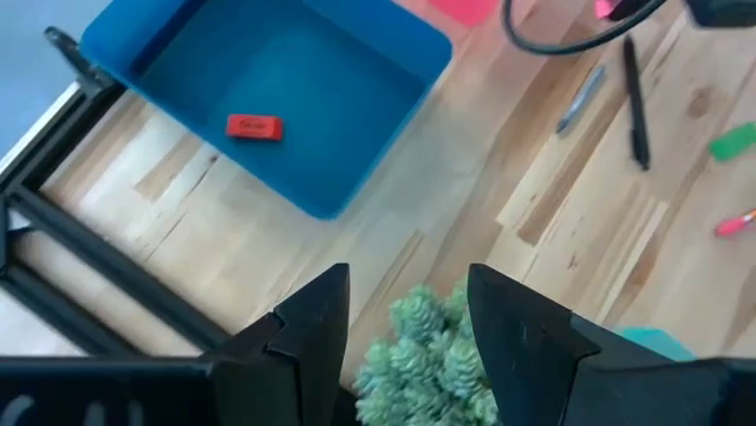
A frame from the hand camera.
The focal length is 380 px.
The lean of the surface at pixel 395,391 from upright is 56 degrees.
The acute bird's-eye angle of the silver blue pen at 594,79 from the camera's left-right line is 54 degrees.
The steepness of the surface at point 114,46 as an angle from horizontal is 88 degrees.
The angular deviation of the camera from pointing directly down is 9 degrees.
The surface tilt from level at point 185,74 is 1 degree.
